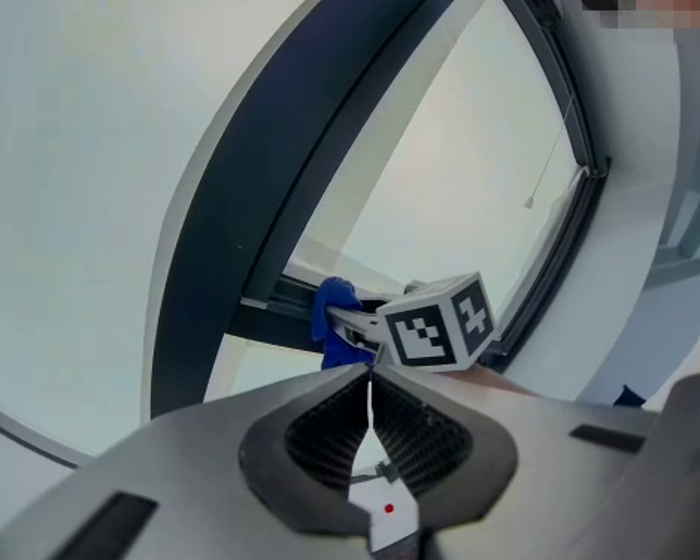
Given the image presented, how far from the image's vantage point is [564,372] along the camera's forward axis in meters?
0.525

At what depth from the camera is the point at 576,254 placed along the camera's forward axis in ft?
1.872

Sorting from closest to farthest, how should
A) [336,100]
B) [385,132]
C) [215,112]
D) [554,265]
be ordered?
[336,100]
[215,112]
[385,132]
[554,265]

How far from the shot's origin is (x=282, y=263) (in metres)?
0.257

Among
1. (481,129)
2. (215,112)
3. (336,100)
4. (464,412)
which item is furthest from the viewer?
(481,129)

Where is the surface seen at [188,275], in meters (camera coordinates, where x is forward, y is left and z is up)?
(0.199, 0.158, 0.001)

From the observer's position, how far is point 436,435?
69 millimetres

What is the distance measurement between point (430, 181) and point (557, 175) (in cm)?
56.5

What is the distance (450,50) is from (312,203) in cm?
38.4

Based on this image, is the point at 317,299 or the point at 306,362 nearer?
the point at 317,299

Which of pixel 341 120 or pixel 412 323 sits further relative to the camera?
pixel 341 120

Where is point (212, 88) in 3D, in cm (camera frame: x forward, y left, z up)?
(18.3, 16.3, 21.1)

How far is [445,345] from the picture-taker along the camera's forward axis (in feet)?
0.538

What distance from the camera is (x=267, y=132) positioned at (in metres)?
0.168

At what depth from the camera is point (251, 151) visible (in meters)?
0.171

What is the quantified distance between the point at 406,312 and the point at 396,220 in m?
0.246

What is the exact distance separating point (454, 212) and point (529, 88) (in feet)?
1.313

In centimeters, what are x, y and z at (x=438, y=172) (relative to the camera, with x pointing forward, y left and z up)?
(36.5, -16.1, 19.7)

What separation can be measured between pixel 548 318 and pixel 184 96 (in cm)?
104.3

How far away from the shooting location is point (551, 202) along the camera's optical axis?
1.823ft

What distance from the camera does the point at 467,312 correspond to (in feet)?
0.549

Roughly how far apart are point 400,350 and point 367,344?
6.3 centimetres

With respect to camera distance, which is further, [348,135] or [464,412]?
[348,135]
